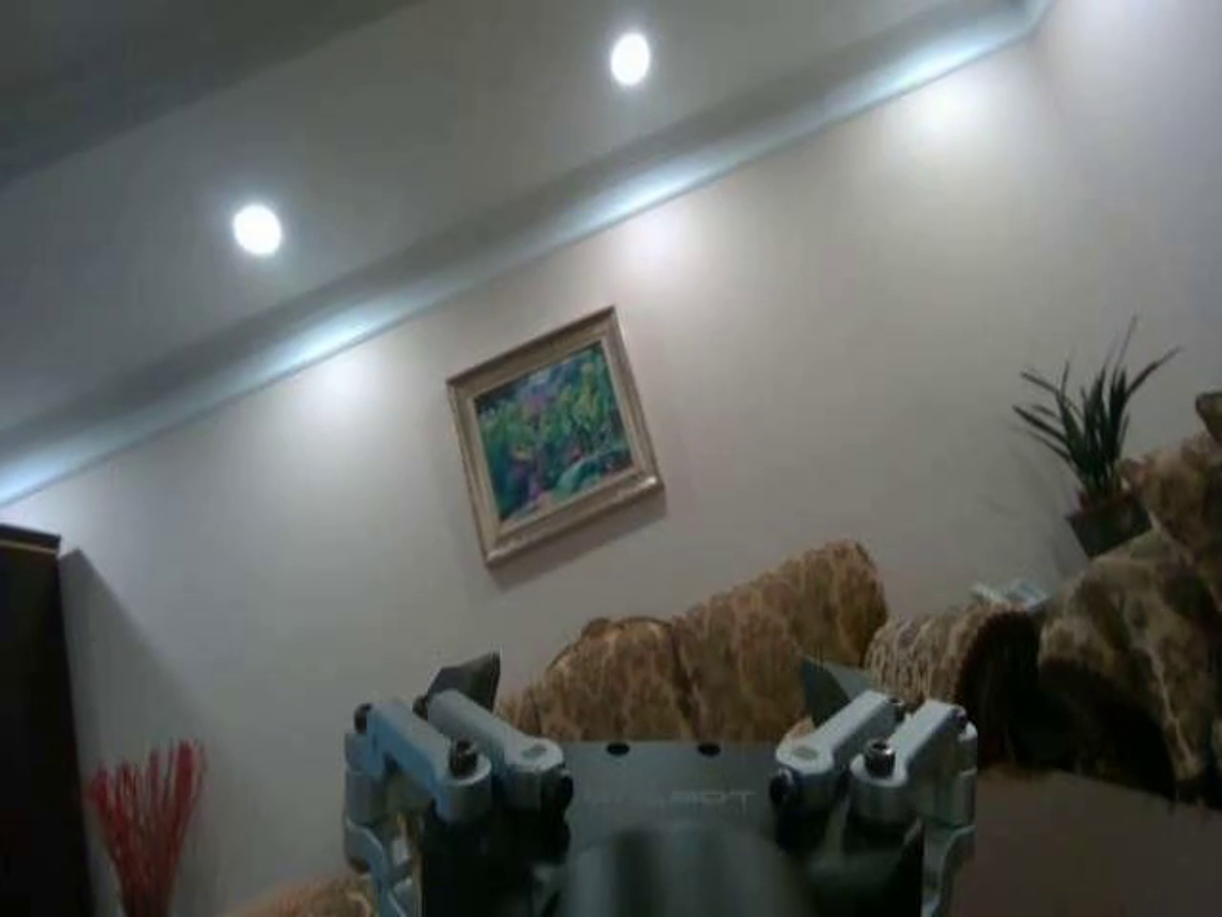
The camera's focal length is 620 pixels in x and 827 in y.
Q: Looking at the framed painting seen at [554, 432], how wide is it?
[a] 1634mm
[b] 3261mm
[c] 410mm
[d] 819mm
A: d
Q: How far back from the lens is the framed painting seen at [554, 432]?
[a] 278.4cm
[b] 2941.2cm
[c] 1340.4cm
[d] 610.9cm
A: a
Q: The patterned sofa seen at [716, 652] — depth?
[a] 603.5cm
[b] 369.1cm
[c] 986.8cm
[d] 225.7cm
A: d
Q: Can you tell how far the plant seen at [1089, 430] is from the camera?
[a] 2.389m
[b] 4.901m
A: a
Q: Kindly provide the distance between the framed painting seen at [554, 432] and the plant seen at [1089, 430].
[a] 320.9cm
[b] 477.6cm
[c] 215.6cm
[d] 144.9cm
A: c
